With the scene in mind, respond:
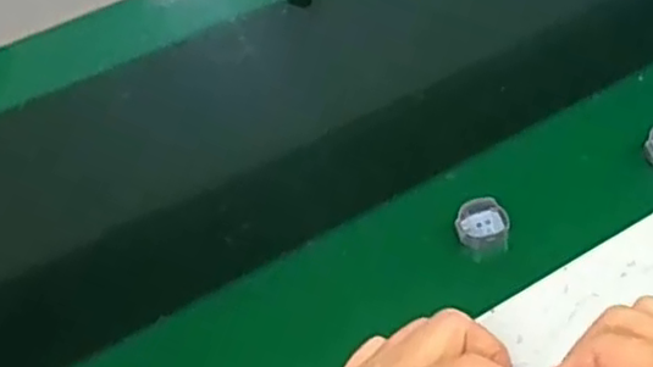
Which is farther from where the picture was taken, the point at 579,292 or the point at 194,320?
the point at 194,320

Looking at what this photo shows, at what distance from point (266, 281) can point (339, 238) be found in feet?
0.15

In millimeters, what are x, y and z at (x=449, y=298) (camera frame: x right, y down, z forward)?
(70, 65, 442)

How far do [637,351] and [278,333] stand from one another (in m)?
0.21

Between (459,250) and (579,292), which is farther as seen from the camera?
(459,250)

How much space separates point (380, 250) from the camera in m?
0.45

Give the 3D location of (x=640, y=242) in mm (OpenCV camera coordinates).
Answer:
(166, 32, 398)

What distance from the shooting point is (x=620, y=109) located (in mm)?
462

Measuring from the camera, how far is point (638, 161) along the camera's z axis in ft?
1.45

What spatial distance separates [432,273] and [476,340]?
91 mm

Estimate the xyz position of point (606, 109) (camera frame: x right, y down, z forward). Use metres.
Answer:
(0.174, -0.045, 0.463)

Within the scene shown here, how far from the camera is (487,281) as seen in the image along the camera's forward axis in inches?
17.27

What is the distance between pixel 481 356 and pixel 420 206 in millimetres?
125

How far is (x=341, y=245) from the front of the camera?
0.46 metres

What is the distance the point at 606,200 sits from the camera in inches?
17.02

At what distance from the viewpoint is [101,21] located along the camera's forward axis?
2.086 feet

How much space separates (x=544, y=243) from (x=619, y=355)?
0.441ft

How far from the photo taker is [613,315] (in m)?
0.33

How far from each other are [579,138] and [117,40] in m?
0.38

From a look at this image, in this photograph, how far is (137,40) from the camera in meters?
0.65
